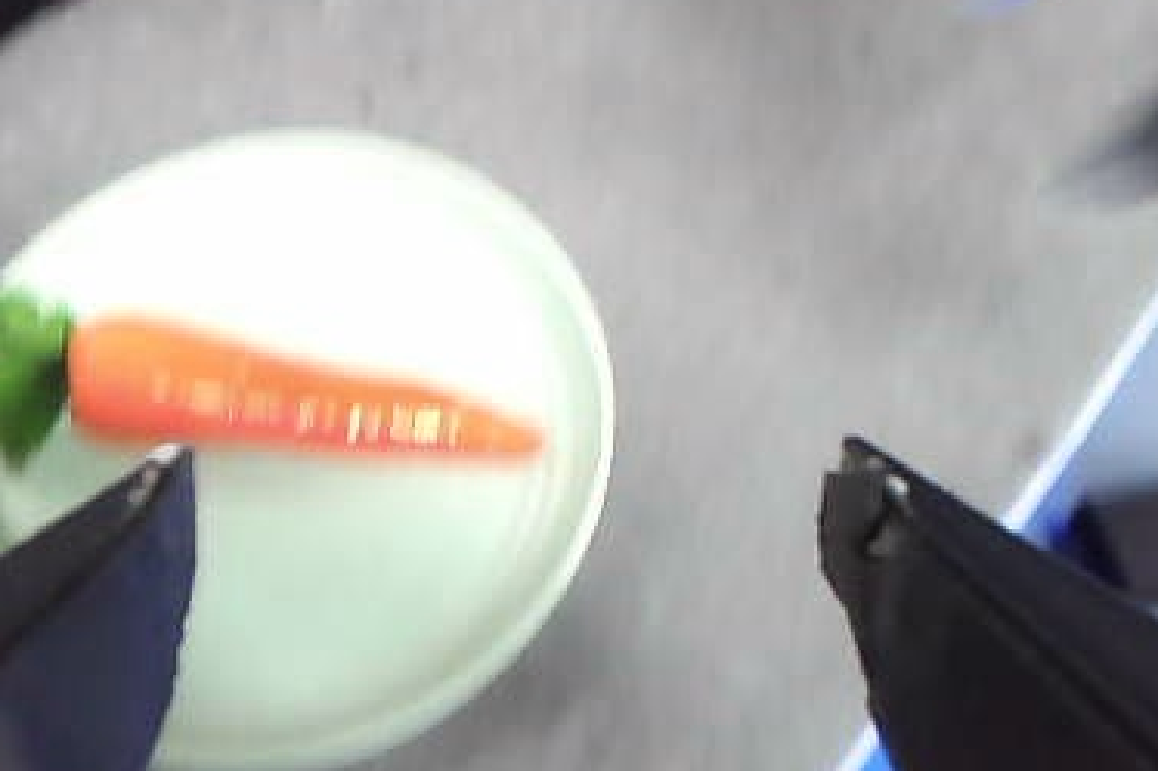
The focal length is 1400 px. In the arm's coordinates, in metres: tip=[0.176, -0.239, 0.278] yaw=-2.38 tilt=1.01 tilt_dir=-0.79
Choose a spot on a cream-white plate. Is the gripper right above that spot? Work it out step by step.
Cream-white plate: at (363, 592)
Spot straight below the gripper: below the image
Offset right in the image: about -0.057 m
Offset up in the image: about 0.098 m
Image right, in the arm's axes = (cos(yaw), sin(yaw)) = (cos(-2.38), sin(-2.38)) = (-0.724, -0.690)
Image up, in the arm's axes = (-sin(yaw), cos(yaw)) = (0.690, -0.724)
Move = offset right * image right + offset up * image up = -0.057 * (-0.724, -0.690) + 0.098 * (0.690, -0.724) = (0.109, -0.032) m
New position = tip + move = (0.176, -0.239) + (0.109, -0.032) = (0.285, -0.271) m
Distance to move = sqrt(0.109^2 + (-0.032)^2) = 0.114 m
Lined up (within 0.02 m)? 0.114 >= 0.02, so no
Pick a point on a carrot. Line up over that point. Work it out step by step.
Carrot: at (153, 382)
Spot straight below the gripper: below the image
Offset right in the image: about -0.120 m
Offset up in the image: about 0.157 m
Image right, in the arm's axes = (cos(yaw), sin(yaw)) = (cos(-2.38), sin(-2.38)) = (-0.724, -0.690)
Image up, in the arm's axes = (-sin(yaw), cos(yaw)) = (0.690, -0.724)
Move = offset right * image right + offset up * image up = -0.120 * (-0.724, -0.690) + 0.157 * (0.690, -0.724) = (0.195, -0.031) m
New position = tip + move = (0.176, -0.239) + (0.195, -0.031) = (0.371, -0.270) m
Distance to move = sqrt(0.195^2 + (-0.031)^2) = 0.197 m
Already lined up (within 0.02 m)? 0.197 >= 0.02, so no
